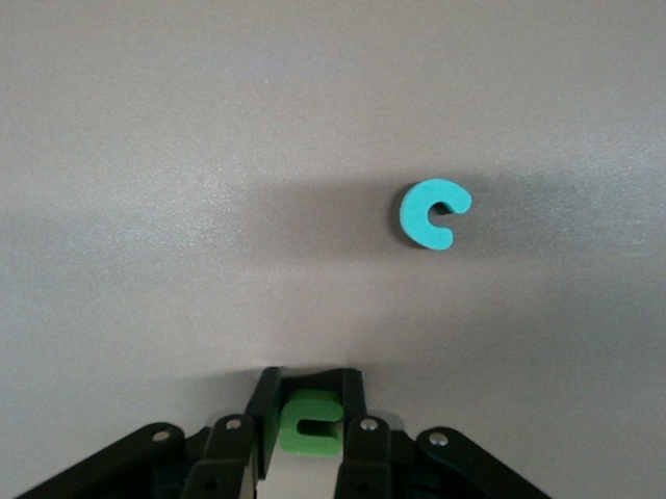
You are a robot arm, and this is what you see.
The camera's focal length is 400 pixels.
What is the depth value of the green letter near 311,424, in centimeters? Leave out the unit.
15.3
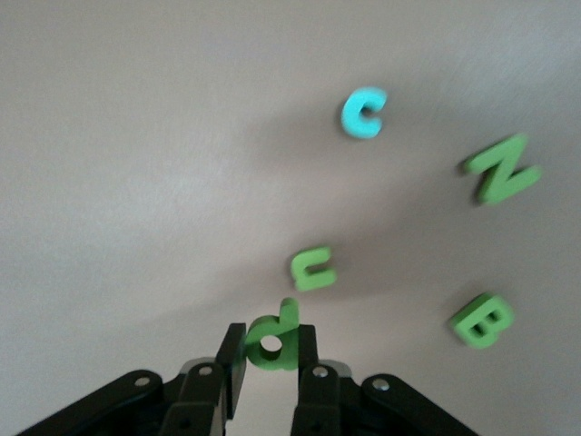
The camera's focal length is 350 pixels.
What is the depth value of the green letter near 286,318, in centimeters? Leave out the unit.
15.2
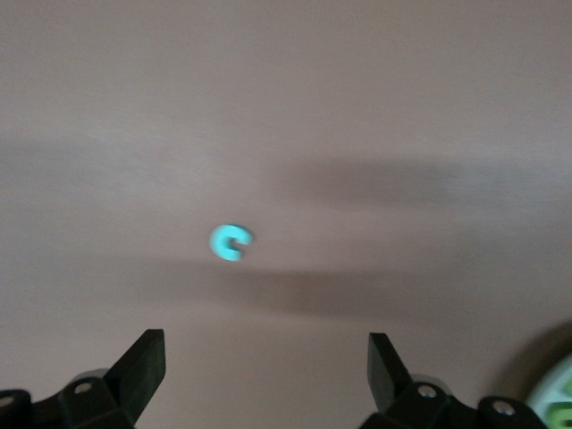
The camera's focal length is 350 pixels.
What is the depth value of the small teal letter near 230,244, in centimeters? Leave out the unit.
25.1
